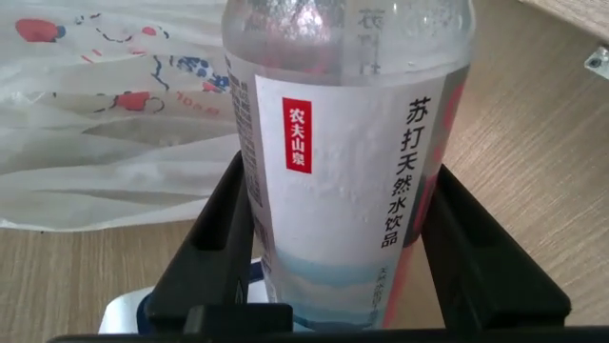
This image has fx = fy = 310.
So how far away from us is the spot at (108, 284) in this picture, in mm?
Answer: The depth is 212 mm.
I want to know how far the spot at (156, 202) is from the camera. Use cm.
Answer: Somewhere near 24.6 cm.
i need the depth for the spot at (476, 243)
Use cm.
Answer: It's about 8.0 cm away.
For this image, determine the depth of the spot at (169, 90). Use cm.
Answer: Approximately 33.2 cm.
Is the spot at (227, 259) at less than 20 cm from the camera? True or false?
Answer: True.
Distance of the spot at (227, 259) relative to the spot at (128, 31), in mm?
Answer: About 267 mm, straight-line.
